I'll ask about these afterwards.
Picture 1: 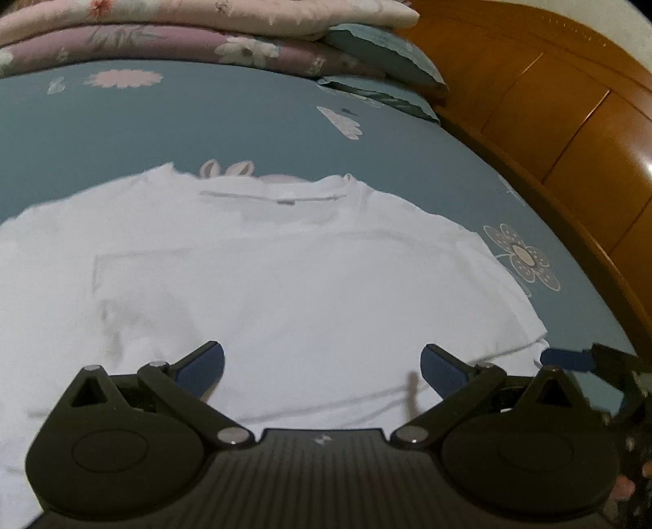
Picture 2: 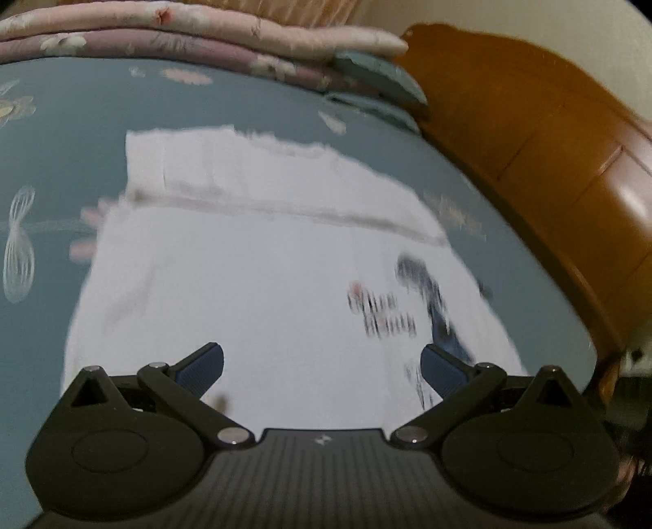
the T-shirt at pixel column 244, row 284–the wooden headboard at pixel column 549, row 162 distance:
92.6 centimeters
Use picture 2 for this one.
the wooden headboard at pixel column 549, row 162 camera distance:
67.1 centimeters
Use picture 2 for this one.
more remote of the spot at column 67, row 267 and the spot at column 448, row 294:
The spot at column 448, row 294
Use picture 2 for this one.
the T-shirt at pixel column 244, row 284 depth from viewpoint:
24.4 centimeters
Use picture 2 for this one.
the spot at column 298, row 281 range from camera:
27.2 centimeters
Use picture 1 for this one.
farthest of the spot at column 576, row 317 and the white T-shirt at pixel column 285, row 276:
The spot at column 576, row 317
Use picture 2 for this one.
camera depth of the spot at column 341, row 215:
37.6 centimeters
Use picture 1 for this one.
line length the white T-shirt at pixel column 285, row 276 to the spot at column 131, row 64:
64.6 centimeters
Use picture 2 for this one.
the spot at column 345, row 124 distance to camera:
73.8 centimeters
